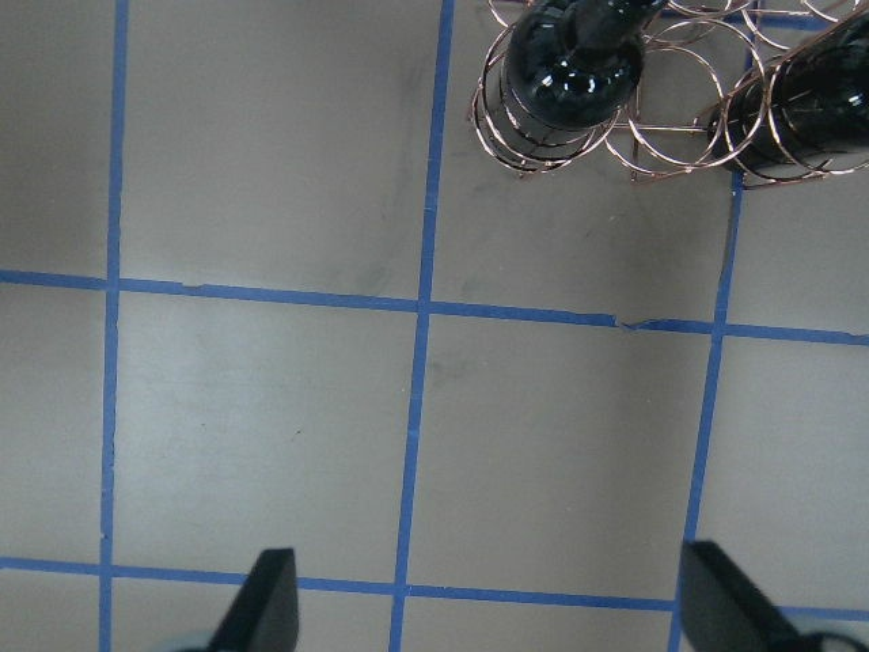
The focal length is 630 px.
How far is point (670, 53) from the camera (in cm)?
47.5
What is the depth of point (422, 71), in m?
0.474
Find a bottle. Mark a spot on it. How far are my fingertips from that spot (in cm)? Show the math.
Where the fingertips would meet: pixel (485, 557), depth ~ 16.0 cm
Bottle: pixel (572, 68), depth ~ 30.6 cm
Forward = object depth - fingertip depth = 30.6 - 16.0 = 14.6 cm
Right of the fingertips ~ 5.2 cm
Down from the fingertips ~ -18.4 cm
Distance = sqrt(forward**2 + right**2 + down**2) = sqrt(14.6**2 + 5.2**2 + (-18.4)**2) = 24.1 cm
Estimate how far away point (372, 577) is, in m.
0.523
